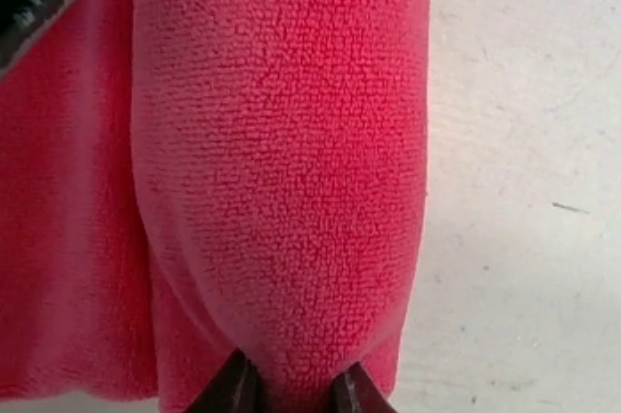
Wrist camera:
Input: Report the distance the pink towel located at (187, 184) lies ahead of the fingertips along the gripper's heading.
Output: 0.013 m
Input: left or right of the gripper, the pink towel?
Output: left
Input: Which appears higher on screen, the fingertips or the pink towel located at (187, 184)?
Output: the pink towel located at (187, 184)
